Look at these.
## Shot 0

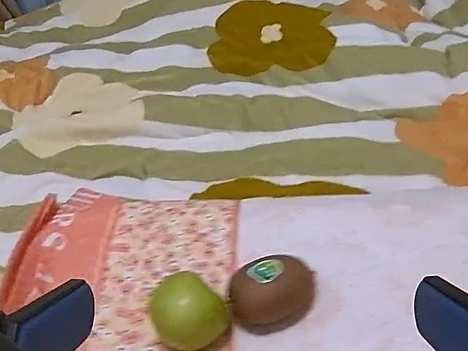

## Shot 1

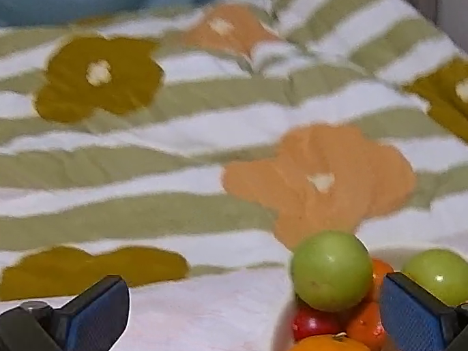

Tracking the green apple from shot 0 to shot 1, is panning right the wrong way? no
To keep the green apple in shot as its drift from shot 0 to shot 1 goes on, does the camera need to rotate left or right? right
